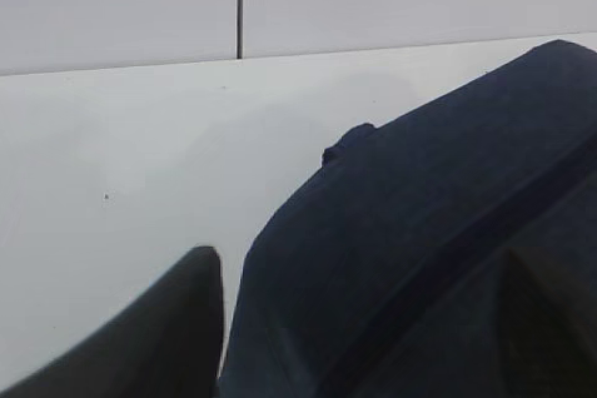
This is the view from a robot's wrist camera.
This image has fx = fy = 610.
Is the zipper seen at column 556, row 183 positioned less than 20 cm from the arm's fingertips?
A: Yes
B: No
A
